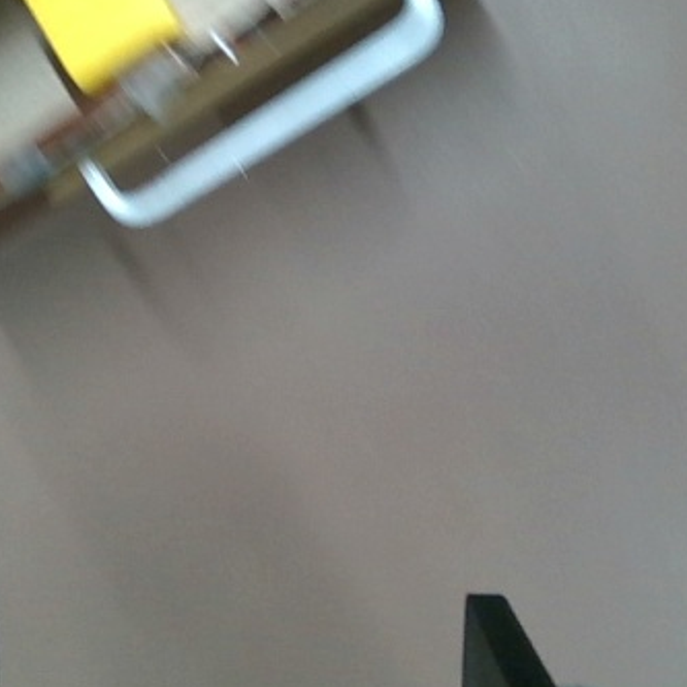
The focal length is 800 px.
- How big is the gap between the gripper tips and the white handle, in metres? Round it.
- approx. 0.26m
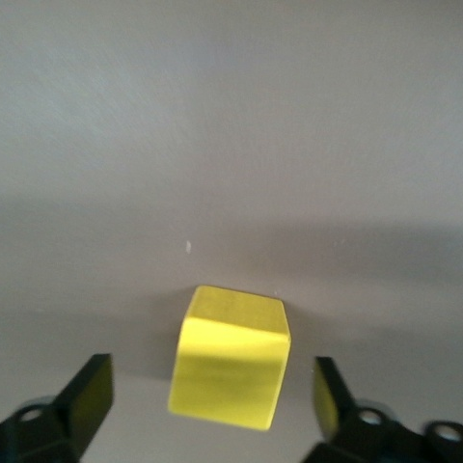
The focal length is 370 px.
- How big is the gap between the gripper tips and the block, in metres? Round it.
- approx. 0.01m
